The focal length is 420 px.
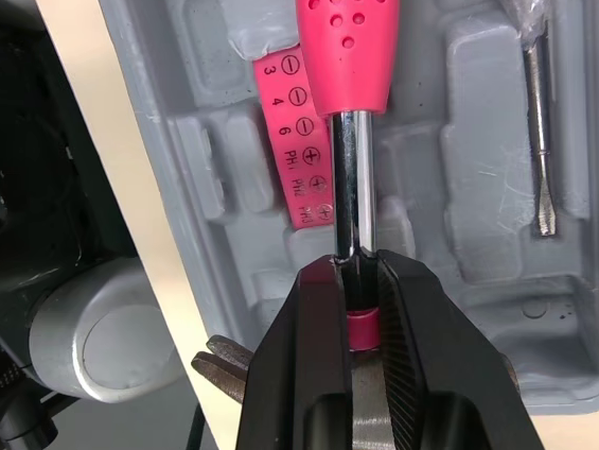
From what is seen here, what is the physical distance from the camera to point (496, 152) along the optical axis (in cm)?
10.0

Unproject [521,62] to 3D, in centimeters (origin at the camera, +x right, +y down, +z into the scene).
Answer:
(5.0, -3.7, 9.3)

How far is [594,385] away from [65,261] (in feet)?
0.900

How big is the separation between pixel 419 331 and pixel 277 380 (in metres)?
0.023

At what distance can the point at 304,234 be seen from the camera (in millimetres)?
119

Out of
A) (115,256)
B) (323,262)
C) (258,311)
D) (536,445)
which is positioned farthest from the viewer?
(115,256)

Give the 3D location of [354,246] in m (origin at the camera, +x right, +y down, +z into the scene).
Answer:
(0.012, 0.005, 0.095)

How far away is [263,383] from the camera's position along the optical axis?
6.3 cm

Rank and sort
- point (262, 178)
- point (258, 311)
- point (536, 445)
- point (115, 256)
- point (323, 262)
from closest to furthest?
point (536, 445)
point (323, 262)
point (262, 178)
point (258, 311)
point (115, 256)

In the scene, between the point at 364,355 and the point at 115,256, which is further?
the point at 115,256

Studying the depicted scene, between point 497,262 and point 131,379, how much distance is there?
24.1 cm

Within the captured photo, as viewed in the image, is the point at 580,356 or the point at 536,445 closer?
the point at 536,445

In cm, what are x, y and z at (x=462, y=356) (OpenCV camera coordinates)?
(2.5, 2.0, 6.2)

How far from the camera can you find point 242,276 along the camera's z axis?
0.139 meters

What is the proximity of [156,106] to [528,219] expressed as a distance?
4.05 inches

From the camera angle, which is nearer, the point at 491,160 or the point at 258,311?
the point at 491,160

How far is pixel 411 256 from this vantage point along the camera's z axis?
4.45 inches

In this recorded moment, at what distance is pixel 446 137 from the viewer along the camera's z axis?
0.338 feet

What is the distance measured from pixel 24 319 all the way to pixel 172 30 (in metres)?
0.223

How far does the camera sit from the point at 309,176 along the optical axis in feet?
0.370

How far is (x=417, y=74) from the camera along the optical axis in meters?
0.104

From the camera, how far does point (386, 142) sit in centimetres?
11.1

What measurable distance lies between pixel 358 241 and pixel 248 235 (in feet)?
0.156
